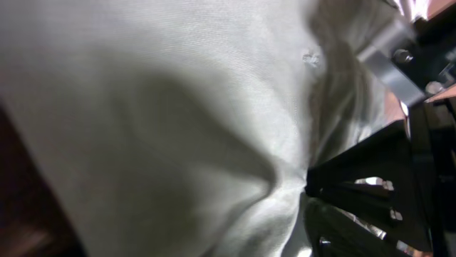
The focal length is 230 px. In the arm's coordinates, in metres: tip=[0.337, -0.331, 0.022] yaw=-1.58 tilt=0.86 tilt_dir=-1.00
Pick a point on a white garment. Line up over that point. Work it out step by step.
White garment: pixel (178, 111)
Spot straight below the gripper: (184, 193)
Error right in the picture ≈ -0.003 m
Error up in the picture ≈ 0.042 m
Picture right, in the arm's axes = (cos(yaw), sin(yaw)) = (cos(-1.58), sin(-1.58)) = (-0.009, -1.000)
Picture up, in the arm's axes = (-sin(yaw), cos(yaw)) = (1.000, -0.009)
Move = error right * picture right + error up * picture up = -0.003 * (-0.009, -1.000) + 0.042 * (1.000, -0.009) = (0.042, 0.003) m
Target = tip + move = (0.337, -0.331) + (0.042, 0.003) = (0.379, -0.328) m
Length of the move = sqrt(0.042^2 + 0.003^2) = 0.042 m
Lined up to begin with (within 0.02 m)? 0.042 >= 0.02, so no
